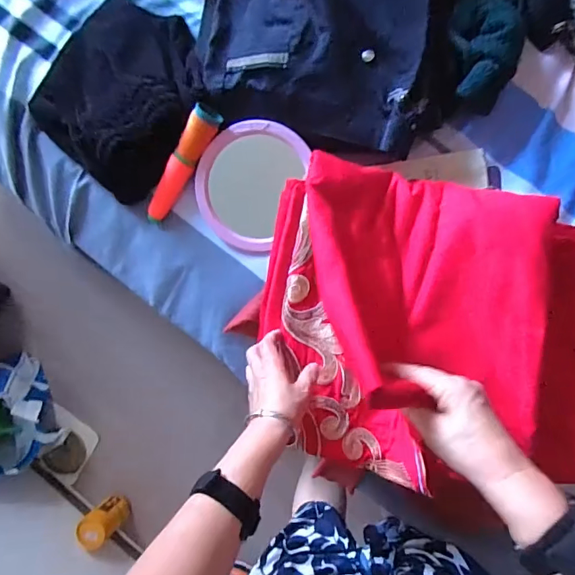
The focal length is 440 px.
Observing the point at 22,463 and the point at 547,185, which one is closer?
the point at 547,185

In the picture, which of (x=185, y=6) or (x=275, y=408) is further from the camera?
(x=185, y=6)

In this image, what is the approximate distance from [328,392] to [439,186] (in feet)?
0.990

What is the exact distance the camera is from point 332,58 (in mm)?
575

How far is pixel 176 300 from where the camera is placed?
0.714 m

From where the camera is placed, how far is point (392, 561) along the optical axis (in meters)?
0.611

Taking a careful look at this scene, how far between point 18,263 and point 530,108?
1.359 m

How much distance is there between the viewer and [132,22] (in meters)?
0.673

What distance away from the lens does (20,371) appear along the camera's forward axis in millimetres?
1253

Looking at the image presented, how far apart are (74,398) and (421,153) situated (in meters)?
1.322

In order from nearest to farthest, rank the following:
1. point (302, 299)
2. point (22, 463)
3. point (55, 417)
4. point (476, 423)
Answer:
point (476, 423) < point (302, 299) < point (22, 463) < point (55, 417)

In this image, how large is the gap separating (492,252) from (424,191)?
11.7 centimetres

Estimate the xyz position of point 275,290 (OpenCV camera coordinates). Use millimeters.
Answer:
(-16, 5, 592)

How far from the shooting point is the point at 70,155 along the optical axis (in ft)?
2.276

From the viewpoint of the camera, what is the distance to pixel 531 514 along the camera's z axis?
12.47 inches

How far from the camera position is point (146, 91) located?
62.2cm

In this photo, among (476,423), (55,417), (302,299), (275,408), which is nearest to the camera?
(476,423)

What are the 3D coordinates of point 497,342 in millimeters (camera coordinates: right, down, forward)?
(245, 65, 509)

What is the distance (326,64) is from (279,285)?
0.292 m

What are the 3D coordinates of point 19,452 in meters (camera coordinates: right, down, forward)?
(-0.716, 0.440, 1.152)

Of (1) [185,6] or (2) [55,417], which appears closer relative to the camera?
(1) [185,6]

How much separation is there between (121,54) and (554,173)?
0.635 meters

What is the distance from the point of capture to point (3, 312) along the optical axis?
130.0cm
